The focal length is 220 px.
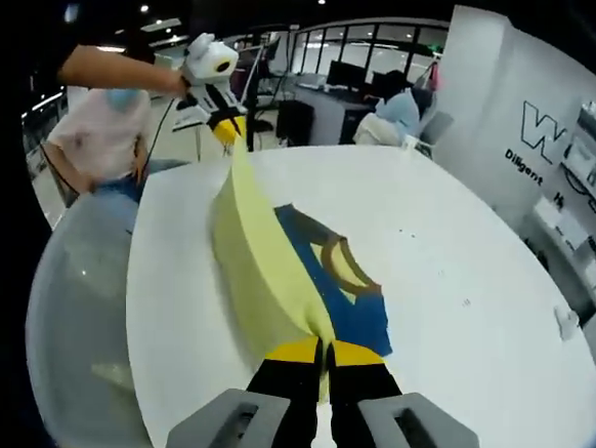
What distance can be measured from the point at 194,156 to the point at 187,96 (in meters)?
2.39

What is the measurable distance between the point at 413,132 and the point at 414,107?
26.1 centimetres

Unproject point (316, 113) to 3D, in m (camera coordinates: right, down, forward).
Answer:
(0.198, -1.320, 2.334)

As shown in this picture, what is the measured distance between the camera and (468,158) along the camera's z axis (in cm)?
176.7

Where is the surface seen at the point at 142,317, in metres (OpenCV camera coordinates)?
(-0.254, 0.141, 0.258)

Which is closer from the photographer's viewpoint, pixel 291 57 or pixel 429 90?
pixel 429 90

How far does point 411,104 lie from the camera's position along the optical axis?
1.59 m

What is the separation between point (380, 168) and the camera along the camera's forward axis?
0.70 meters

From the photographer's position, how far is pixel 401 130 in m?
1.66

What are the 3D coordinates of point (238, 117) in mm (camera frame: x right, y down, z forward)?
(-101, -176, 318)

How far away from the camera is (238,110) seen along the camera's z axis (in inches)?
12.69

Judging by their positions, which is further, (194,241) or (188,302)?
(194,241)

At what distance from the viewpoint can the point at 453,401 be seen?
7.04 inches

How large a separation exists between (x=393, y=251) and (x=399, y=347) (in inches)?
7.90

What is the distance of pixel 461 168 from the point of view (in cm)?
190.2

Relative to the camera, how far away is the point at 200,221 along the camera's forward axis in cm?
42.7

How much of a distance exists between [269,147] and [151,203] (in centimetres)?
232.9

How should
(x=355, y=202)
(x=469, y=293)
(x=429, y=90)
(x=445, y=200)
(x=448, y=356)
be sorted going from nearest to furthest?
(x=448, y=356) < (x=469, y=293) < (x=355, y=202) < (x=445, y=200) < (x=429, y=90)

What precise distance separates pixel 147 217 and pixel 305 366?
19.93 inches

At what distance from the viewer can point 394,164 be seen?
0.75 m

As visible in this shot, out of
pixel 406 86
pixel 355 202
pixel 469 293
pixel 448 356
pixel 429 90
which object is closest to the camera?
pixel 448 356

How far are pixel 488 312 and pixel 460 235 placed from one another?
0.800ft

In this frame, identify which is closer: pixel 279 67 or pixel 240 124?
pixel 240 124
